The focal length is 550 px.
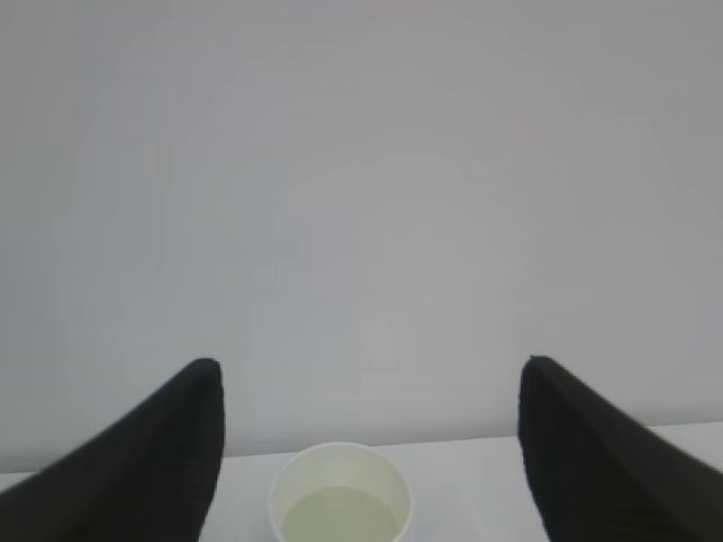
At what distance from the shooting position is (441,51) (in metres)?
0.394

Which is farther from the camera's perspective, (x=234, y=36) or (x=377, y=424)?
(x=377, y=424)

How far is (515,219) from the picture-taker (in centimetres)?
45.7

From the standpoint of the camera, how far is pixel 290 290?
0.459 metres

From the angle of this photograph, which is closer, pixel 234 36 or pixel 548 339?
pixel 234 36

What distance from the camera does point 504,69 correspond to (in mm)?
405

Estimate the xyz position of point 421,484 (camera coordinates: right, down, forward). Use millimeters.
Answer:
(52, 203, 488)

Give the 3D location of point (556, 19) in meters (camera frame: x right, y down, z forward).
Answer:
(0.138, -0.165, 0.397)

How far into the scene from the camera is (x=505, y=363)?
52.6cm

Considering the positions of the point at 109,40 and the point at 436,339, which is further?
the point at 436,339

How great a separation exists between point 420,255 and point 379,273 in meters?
0.038

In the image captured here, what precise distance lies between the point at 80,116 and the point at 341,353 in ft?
0.907

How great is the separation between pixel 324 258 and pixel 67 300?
0.202 metres

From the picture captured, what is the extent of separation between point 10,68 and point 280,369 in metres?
0.302

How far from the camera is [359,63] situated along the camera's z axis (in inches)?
15.38

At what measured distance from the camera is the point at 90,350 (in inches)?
18.05

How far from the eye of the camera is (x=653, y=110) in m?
0.434
